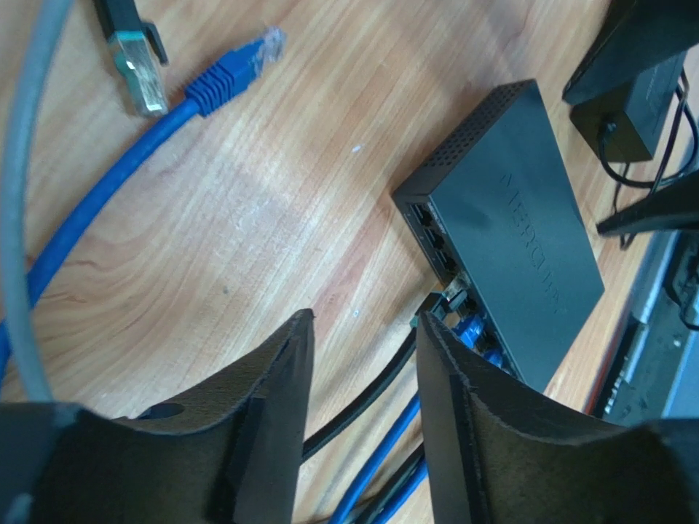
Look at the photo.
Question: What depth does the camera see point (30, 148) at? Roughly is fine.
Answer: 5 inches

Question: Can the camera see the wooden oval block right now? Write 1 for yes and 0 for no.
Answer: 0

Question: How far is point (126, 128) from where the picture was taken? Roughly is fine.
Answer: 6 inches

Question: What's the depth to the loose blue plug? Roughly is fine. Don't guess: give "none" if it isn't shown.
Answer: 6 inches

